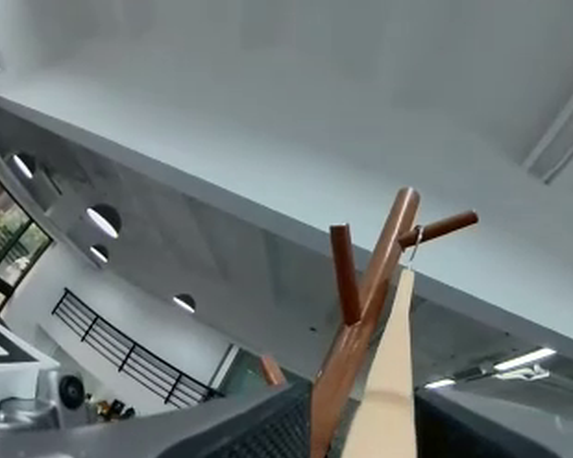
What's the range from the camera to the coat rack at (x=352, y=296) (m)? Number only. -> 0.229
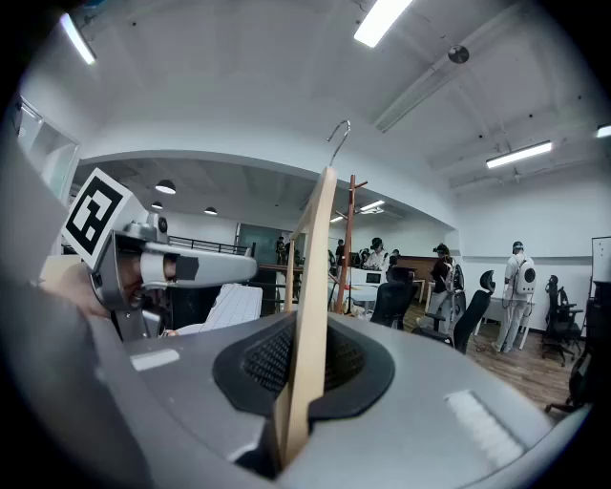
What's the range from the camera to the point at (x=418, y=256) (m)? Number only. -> 3.822
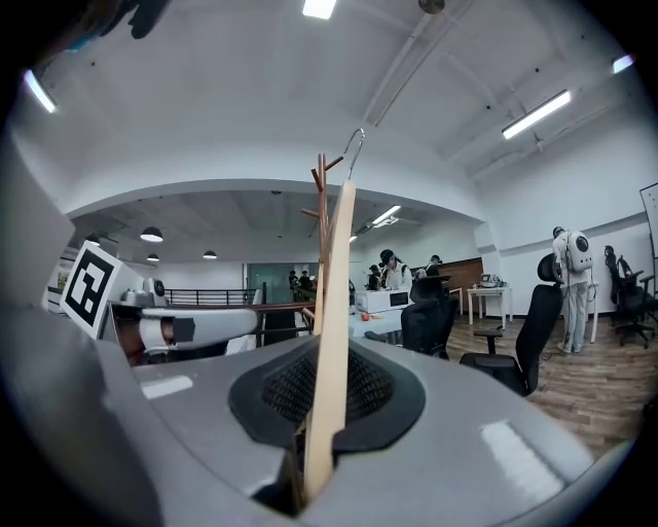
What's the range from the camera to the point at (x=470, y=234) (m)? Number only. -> 2.930
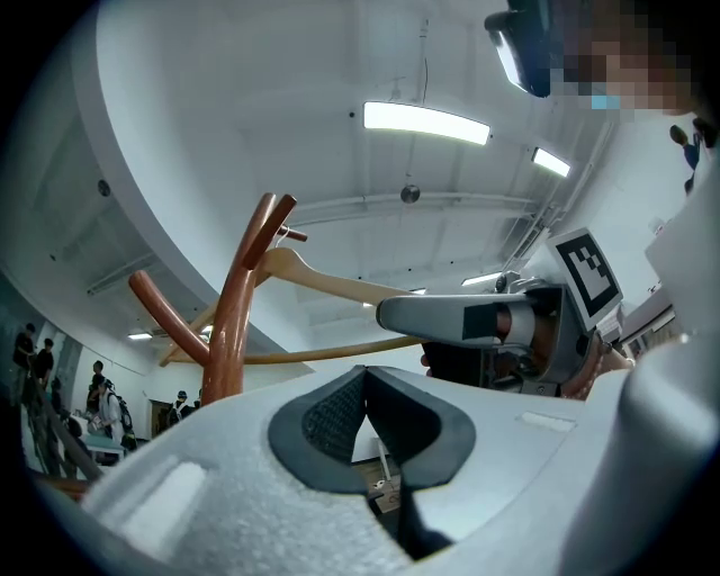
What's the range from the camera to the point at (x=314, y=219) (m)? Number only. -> 2.073
